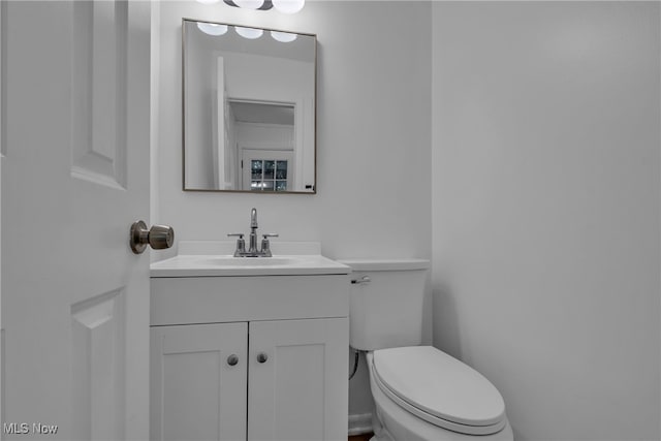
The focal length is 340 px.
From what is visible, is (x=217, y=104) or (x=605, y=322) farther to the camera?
(x=217, y=104)

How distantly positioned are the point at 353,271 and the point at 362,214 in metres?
0.32

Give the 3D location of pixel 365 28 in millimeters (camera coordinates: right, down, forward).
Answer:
(162, -900, 1606)

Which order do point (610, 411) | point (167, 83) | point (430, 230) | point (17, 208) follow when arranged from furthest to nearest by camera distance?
1. point (430, 230)
2. point (167, 83)
3. point (610, 411)
4. point (17, 208)

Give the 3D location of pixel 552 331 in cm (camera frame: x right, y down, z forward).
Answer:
(67, 34, 104)

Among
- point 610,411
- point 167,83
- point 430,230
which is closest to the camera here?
point 610,411

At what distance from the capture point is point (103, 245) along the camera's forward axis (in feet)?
1.45

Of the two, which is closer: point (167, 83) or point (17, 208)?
point (17, 208)

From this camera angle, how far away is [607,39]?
0.90 metres

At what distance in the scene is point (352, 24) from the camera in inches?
62.7

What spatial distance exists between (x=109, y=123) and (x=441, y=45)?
159cm

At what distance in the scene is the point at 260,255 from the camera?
4.46 feet

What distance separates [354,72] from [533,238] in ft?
3.42

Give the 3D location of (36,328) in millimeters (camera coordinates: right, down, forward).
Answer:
(-264, 97, 308)

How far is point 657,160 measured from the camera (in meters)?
0.78

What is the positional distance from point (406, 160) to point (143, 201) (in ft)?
4.22

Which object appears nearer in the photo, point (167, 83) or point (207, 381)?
point (207, 381)

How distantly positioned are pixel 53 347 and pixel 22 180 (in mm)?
164

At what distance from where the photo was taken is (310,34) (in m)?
1.54

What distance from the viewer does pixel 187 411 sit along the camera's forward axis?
3.12ft

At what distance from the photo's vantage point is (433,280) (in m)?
1.67

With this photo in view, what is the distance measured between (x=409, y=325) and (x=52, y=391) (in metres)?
1.28

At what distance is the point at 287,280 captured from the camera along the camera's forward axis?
3.30 ft
